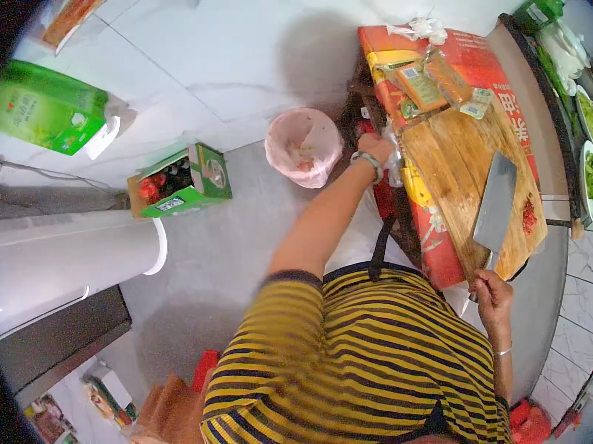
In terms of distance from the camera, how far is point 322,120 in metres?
0.766

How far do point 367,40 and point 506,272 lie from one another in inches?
23.25

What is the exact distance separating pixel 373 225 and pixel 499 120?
15.93 inches

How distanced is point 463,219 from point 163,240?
1.277 m

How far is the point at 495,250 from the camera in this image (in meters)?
0.324

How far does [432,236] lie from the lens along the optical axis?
0.373 m

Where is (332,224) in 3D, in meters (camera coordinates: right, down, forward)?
(0.052, 0.004, 0.325)

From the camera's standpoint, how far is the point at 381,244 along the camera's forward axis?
481 mm

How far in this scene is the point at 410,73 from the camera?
32.4 cm

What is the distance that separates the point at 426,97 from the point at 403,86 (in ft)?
0.157

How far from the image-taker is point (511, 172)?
12.33 inches

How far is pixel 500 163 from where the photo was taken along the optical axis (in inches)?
12.44

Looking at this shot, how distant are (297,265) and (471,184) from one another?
0.353 metres

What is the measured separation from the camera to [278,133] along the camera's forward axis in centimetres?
85.1

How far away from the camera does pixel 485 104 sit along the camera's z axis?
0.277m

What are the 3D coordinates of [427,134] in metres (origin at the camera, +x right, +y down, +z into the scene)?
(0.227, -0.159, 0.335)

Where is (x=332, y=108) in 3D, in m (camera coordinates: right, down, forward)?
(0.117, -0.397, 0.724)

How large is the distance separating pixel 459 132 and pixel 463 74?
15.1 cm
